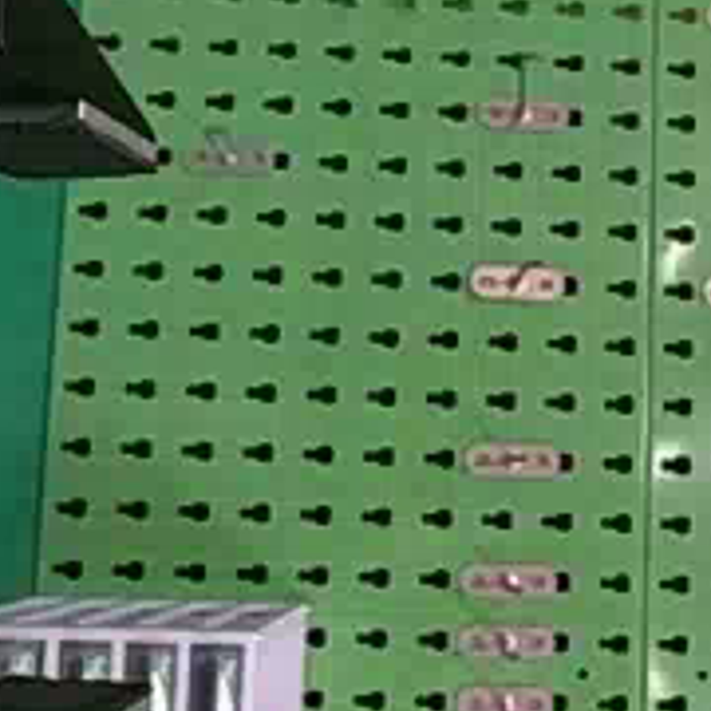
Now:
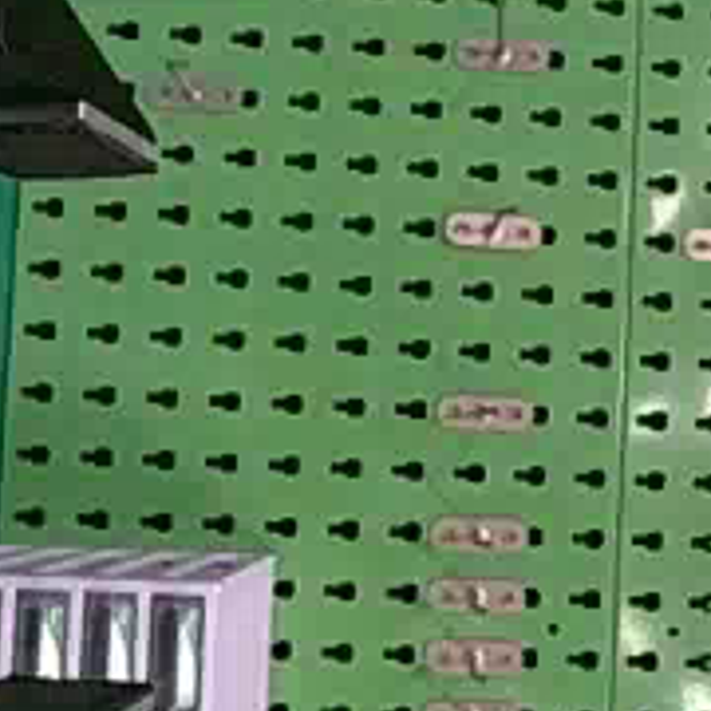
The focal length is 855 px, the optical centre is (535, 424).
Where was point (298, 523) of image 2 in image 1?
[329, 571]
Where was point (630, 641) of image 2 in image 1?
[659, 686]
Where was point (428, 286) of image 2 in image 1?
[455, 337]
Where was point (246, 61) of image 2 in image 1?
[277, 125]
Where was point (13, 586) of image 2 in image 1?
[57, 638]
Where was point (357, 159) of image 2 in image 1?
[384, 217]
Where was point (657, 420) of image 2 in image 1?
[681, 464]
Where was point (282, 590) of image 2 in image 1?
[314, 638]
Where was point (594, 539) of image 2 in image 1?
[622, 583]
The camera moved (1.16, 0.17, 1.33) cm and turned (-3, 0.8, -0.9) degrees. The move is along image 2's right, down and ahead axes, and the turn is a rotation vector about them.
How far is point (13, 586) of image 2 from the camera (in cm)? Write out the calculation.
Same point in image 1: (57, 638)
Lens distortion: small
Without the rotation = (57, 638) rotated by (3, -0.8, 0.9) degrees = (44, 585)
Shift in x = 44 - 13 = 31 px
Pixels from centre = 44 - 535 = -491 px
Depth = (focal length × move right - pixels from centre × move ahead) / shift = (855 × 1.16 - (-491) × 1.33) / 31 = (991.8 - (-653.03)) / 31 = 1644.83 / 31 = 53.1 cm
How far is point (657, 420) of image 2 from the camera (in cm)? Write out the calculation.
Same point in image 1: (681, 464)
Lens distortion: small
Without the rotation = (681, 464) rotated by (3, -0.8, 0.9) degrees = (668, 421)
Shift in x = 668 - 657 = 11 px
Pixels from centre = 668 - 535 = 133 px
Depth = (focal length × move right - pixels from centre × move ahead) / shift = (855 × 1.16 - 133 × 1.33) / 11 = (991.8 - 176.89) / 11 = 814.91 / 11 = 74.1 cm
